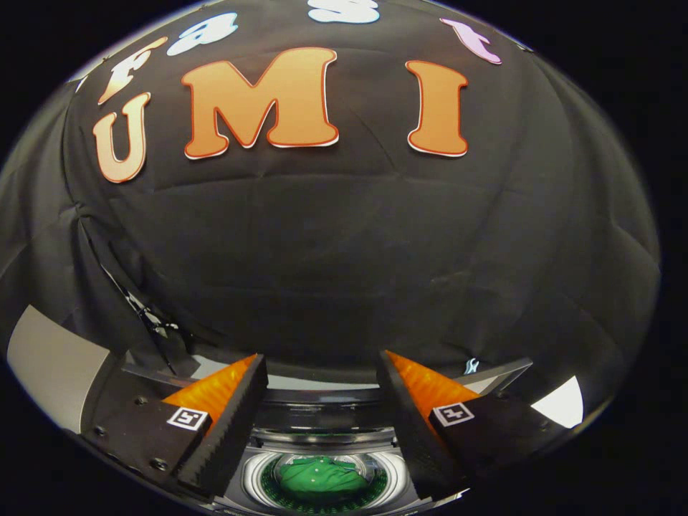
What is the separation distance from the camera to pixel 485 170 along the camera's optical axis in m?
0.50

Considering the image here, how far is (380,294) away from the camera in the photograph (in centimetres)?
74.0

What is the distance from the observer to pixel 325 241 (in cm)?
62.7

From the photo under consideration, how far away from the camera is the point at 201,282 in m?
0.73

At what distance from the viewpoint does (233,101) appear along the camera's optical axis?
38.3 centimetres

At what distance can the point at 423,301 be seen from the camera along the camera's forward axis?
2.520 ft

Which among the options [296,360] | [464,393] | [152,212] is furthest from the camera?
[296,360]

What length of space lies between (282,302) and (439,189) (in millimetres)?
634

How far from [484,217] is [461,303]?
384 millimetres

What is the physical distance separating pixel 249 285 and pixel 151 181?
51.3 cm

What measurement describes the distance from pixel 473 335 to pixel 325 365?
0.71m

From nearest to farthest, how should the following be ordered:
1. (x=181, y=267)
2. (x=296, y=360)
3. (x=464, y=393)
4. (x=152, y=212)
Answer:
(x=464, y=393) → (x=152, y=212) → (x=181, y=267) → (x=296, y=360)

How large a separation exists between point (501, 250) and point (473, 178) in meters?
0.30

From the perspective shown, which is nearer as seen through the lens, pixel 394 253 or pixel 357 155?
pixel 357 155

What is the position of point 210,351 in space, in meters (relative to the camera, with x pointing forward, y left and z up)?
(1.199, 0.836, -0.679)

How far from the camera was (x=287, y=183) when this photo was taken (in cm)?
53.1

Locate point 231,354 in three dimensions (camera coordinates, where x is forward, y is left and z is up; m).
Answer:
(1.161, 0.652, -0.653)

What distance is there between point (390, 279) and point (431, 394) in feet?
2.05

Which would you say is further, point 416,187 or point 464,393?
point 416,187

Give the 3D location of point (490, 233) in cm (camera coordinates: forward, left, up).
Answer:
(61.3, -44.9, 9.0)

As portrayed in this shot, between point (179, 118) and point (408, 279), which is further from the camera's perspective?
point (408, 279)

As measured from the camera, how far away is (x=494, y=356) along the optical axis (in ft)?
2.93

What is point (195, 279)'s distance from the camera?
2.391 feet
